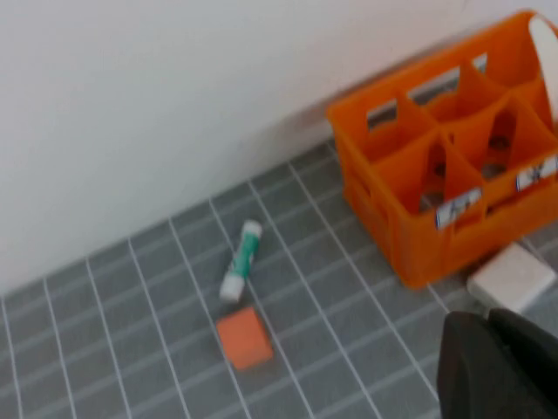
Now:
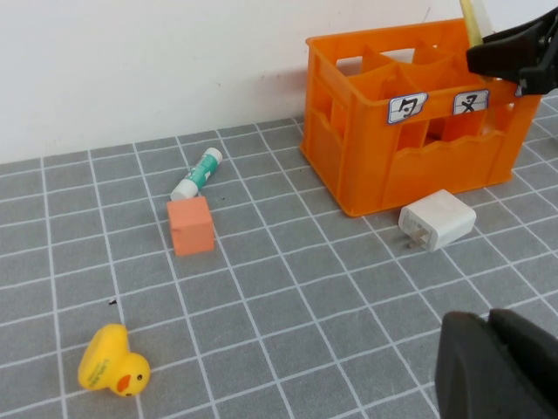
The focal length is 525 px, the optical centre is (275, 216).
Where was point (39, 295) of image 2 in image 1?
out of view
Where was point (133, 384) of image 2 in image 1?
out of view
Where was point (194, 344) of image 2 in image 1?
out of view
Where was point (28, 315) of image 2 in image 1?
out of view
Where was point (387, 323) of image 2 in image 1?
out of view
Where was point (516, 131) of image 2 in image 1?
out of view
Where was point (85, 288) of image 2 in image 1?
out of view
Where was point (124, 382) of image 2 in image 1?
out of view
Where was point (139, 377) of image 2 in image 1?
out of view
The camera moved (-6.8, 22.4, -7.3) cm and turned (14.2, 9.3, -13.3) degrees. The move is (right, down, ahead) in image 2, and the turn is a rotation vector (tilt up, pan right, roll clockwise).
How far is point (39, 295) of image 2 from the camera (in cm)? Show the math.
Same point in image 1: out of view, so can't triangulate
Depth ≈ 44.5 cm
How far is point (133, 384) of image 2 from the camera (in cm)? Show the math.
Same point in image 1: out of view, so can't triangulate
Depth ≈ 36.8 cm
